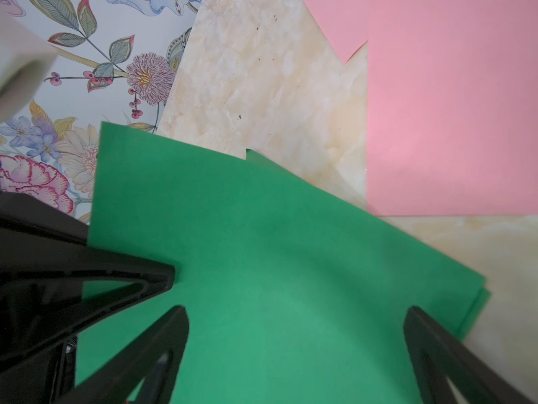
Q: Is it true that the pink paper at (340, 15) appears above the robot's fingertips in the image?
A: Yes.
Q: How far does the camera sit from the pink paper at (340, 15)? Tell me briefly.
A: Around 167mm.
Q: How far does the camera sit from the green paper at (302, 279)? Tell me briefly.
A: Around 137mm.
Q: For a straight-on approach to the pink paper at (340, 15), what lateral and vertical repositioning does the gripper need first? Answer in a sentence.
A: It needs 31mm to the right and 123mm up.
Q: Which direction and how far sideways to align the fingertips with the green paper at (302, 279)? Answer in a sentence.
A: I'd say 3mm to the right.
